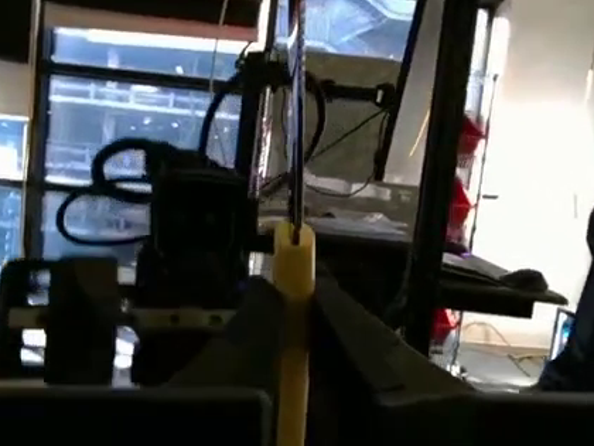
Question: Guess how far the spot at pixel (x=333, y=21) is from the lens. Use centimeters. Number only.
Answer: 293

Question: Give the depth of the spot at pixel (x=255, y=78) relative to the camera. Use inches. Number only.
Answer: 42

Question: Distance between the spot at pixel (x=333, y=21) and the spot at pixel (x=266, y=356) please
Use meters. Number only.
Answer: 3.15

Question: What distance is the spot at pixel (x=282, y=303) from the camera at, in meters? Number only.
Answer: 0.09

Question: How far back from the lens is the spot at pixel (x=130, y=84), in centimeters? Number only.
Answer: 307

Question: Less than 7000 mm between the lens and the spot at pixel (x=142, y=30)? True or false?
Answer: True

